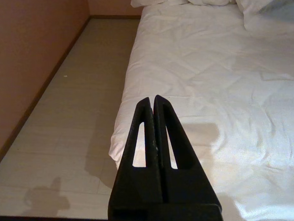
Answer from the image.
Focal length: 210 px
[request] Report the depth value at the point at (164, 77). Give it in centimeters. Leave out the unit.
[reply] 65.2
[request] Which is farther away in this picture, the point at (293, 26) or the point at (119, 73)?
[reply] point at (119, 73)
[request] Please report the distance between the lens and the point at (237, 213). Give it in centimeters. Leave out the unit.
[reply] 45.2
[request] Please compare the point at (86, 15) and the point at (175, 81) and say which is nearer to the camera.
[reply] point at (175, 81)
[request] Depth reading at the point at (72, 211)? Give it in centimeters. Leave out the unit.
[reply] 90.9
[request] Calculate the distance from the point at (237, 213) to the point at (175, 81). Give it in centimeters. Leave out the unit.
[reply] 37.7
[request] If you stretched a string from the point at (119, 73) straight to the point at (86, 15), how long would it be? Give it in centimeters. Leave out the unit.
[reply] 107.5
